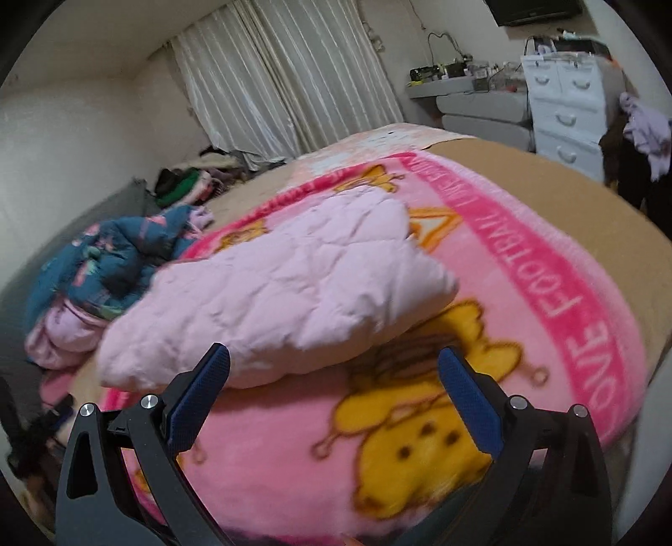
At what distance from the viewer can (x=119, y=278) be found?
0.784 meters

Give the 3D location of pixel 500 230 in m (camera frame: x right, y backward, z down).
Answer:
(0.251, -0.324, -0.067)

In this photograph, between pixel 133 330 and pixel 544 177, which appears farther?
pixel 544 177

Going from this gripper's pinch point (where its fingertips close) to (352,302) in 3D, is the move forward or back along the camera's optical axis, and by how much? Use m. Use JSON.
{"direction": "forward", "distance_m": 0.084}

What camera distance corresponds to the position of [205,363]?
0.096m

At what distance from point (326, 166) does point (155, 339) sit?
3.380 feet

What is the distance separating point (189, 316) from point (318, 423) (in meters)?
0.201

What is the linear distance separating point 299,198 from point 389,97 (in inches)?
94.72

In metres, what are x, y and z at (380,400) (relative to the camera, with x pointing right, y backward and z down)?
(0.044, -0.217, 0.117)

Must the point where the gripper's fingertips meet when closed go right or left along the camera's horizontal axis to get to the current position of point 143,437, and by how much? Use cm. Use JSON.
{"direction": "left", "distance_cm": 5.8}

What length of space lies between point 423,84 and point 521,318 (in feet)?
8.776

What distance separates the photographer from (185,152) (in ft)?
8.179

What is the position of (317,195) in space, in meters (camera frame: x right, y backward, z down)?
(-0.051, -0.773, -0.248)

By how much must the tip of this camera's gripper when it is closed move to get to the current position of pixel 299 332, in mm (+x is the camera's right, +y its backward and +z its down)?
(-31, -93, 14)

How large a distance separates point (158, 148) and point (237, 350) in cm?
339.8

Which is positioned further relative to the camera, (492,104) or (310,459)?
(492,104)

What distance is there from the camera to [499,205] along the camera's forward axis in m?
0.372

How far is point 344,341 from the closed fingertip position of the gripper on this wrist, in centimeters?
8.2

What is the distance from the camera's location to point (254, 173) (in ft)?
8.500

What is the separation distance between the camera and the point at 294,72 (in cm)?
208.3

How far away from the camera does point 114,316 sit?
70.5cm

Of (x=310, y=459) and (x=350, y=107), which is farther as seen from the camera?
(x=350, y=107)

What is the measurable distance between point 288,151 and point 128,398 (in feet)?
9.290

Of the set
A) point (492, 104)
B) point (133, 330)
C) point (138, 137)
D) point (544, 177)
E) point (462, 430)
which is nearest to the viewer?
point (462, 430)

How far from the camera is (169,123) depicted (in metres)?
2.276

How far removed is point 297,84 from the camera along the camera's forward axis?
2173 mm

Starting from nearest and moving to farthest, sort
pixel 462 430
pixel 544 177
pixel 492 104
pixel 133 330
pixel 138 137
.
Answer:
pixel 462 430 → pixel 133 330 → pixel 544 177 → pixel 492 104 → pixel 138 137
